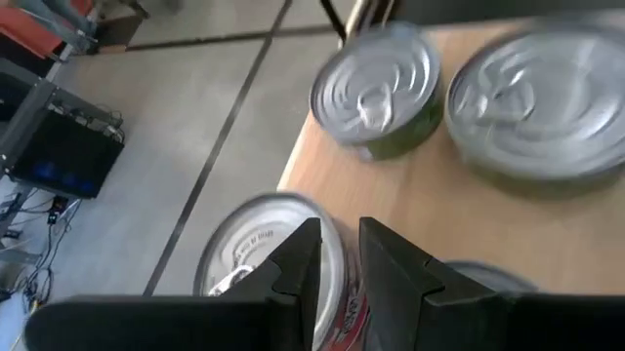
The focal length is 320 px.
**As seen by the hand camera, should the hand move up or down to line up on the lid near (374, 86)?**
up

**From the fingertips, how far forward (along the gripper axis) is the tin near (257, 227)?**
1.8 inches

**how far till the fingertips are even with the lid near (374, 86)**
4.3 inches

**Give the lateral move that would center the gripper on the tin near (257, 227).**
1.5 inches left

**Would a move to the left bring the gripper in line with the lid near (374, 86)?**
no

